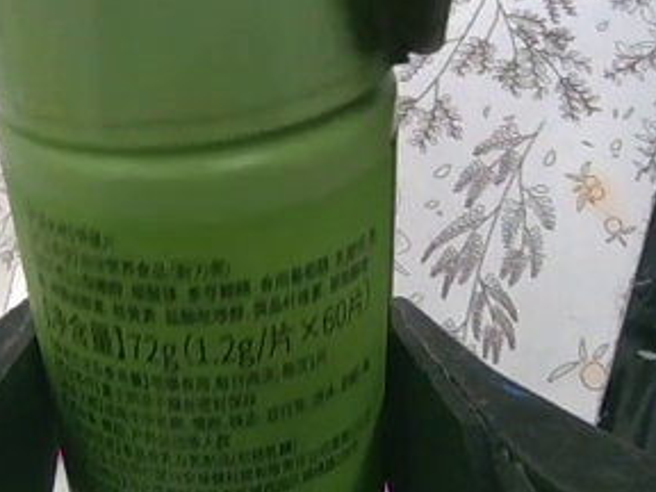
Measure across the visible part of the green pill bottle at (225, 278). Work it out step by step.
Actual size: about 4.4 cm
Endpoints: (35, 314), (391, 247)
Apparent size = sqrt((391 - 35)^2 + (314 - 247)^2) = 362 px
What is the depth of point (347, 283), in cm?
10.2
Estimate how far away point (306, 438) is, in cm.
10.8
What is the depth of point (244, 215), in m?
0.090
